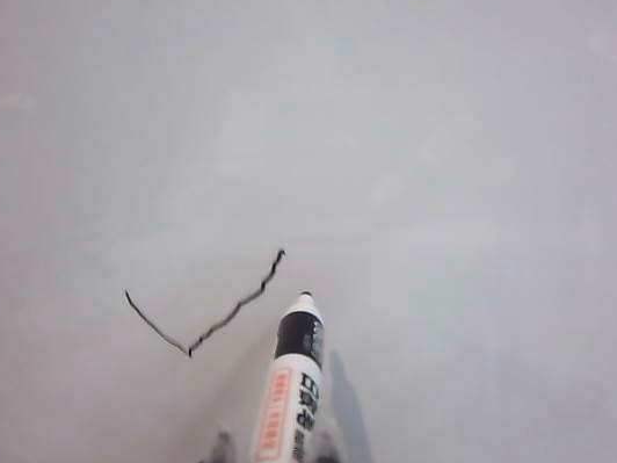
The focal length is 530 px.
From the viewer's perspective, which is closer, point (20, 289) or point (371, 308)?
point (371, 308)

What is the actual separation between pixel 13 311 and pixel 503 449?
29.4 centimetres

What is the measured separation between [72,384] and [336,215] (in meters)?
0.23

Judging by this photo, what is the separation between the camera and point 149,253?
277mm

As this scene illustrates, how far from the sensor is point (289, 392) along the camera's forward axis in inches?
4.67

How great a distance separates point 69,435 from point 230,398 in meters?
0.14

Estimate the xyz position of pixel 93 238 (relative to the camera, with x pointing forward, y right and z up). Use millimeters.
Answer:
(287, -115, -4)

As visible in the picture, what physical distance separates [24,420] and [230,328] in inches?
7.95

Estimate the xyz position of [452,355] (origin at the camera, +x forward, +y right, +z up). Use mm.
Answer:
(235, 65, -56)

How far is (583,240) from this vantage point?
198 millimetres

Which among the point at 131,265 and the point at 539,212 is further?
the point at 131,265

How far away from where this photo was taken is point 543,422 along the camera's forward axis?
232 millimetres

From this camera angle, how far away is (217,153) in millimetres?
241

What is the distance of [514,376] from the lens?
0.23 metres

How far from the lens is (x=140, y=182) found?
0.856 ft

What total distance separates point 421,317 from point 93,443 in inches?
9.99

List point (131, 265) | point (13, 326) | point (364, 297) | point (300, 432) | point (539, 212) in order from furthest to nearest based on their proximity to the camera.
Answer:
point (13, 326)
point (131, 265)
point (364, 297)
point (539, 212)
point (300, 432)

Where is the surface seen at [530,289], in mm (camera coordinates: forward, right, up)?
(211, 90, -23)

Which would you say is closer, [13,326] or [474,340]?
[474,340]

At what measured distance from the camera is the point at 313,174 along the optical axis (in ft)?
0.75

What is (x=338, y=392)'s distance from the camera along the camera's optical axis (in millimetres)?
268

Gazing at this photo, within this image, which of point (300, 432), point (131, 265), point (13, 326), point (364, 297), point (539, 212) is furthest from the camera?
point (13, 326)

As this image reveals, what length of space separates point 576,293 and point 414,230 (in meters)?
0.07
